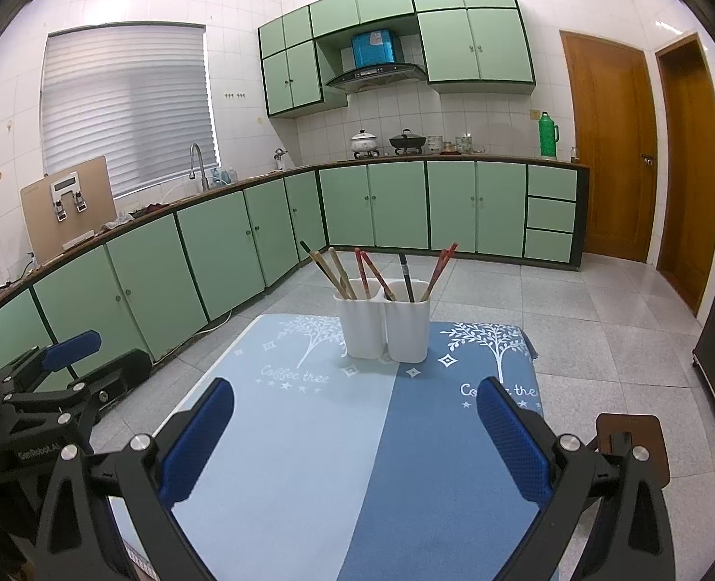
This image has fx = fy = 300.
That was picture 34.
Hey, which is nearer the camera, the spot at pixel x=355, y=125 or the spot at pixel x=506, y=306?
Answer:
spot at pixel x=506, y=306
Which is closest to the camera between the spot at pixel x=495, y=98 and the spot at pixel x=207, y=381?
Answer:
spot at pixel x=207, y=381
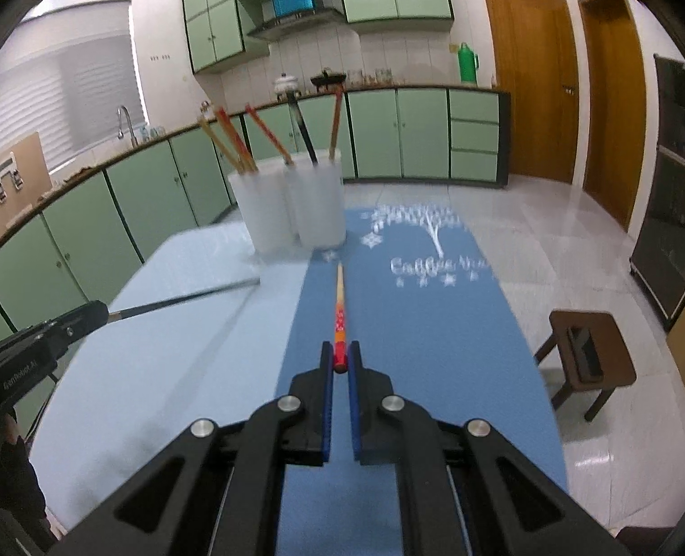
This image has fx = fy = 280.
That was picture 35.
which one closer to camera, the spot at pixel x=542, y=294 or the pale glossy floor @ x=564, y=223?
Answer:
spot at pixel x=542, y=294
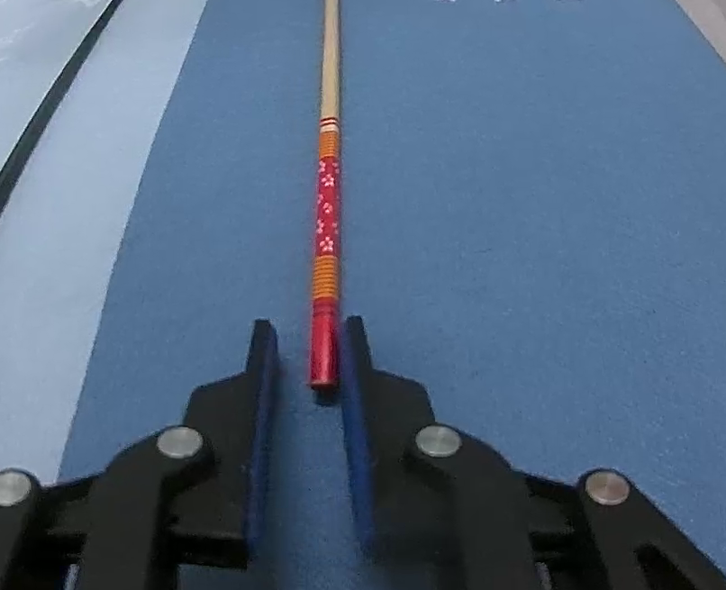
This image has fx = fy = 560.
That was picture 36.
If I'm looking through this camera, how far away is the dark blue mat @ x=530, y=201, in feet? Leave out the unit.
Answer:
0.5
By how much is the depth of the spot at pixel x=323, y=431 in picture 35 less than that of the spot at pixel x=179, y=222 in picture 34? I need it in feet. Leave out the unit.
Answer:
4.3
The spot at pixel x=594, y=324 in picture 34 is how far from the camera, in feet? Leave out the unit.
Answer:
4.0
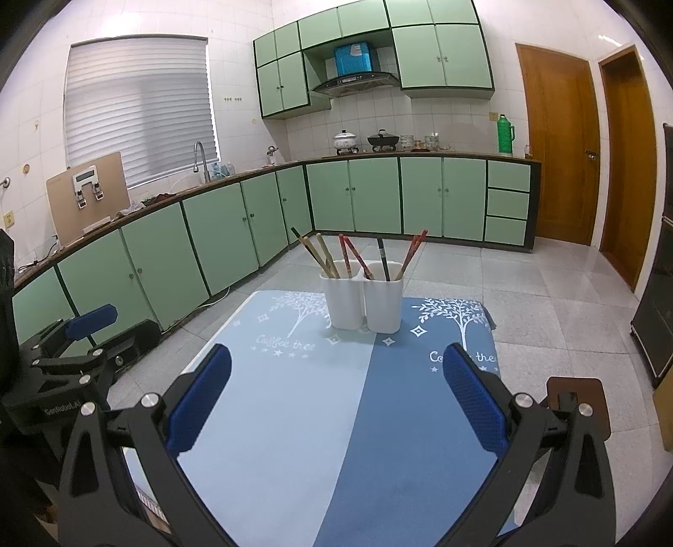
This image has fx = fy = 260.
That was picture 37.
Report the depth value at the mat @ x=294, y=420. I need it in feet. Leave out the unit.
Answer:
1.1
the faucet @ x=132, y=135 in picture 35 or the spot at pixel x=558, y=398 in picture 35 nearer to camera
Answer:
spot at pixel x=558, y=398 in picture 35
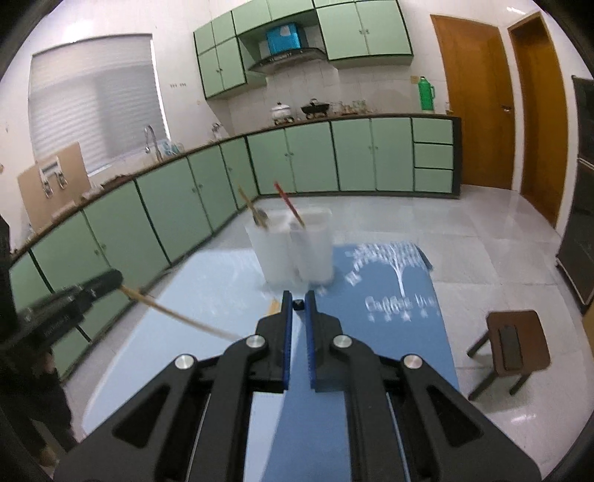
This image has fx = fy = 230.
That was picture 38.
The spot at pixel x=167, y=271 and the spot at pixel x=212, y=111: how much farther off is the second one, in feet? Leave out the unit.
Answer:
2.9
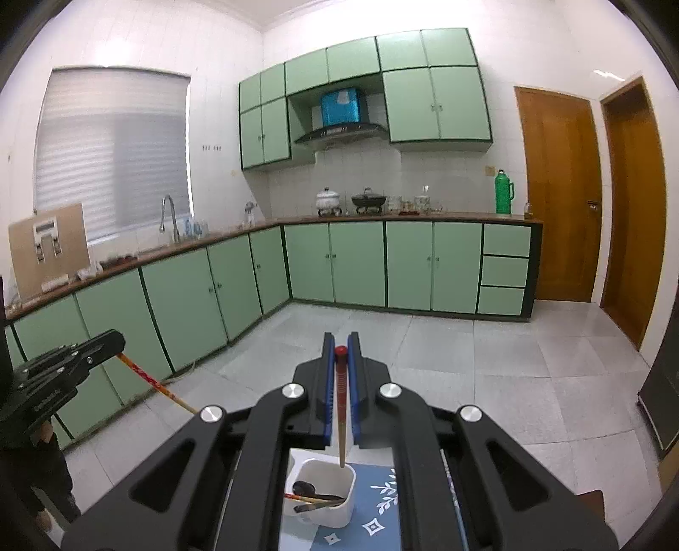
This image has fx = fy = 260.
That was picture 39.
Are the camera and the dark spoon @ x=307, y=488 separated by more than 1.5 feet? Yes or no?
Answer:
no
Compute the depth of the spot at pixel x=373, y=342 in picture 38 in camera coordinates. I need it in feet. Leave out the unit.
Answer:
1.0
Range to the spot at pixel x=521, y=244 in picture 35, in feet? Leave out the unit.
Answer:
4.0
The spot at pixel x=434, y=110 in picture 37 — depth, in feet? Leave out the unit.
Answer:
6.7
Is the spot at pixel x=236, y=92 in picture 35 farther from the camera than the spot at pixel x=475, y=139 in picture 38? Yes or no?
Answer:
yes
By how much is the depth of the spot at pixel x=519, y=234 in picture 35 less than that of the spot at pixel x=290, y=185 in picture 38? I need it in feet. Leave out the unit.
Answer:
3.6
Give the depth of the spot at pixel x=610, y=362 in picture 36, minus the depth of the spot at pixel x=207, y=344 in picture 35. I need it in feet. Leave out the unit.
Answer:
-0.5
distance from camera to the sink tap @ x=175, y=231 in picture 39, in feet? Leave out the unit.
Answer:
5.6
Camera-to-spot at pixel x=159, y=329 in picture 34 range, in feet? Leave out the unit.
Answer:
4.4
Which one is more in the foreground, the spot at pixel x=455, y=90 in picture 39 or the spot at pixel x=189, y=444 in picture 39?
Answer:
spot at pixel x=189, y=444 in picture 39
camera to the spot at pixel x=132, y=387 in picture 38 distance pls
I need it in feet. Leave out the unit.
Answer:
0.8
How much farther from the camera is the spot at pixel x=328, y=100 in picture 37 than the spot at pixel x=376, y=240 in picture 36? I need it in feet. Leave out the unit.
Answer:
7.4
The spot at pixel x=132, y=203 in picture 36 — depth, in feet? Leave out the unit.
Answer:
0.5
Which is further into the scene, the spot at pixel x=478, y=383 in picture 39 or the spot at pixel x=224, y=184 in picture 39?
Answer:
spot at pixel x=224, y=184 in picture 39
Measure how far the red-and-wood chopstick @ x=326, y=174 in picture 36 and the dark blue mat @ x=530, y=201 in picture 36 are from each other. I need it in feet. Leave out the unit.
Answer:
0.2
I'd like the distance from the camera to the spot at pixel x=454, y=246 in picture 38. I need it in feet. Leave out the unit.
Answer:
4.0
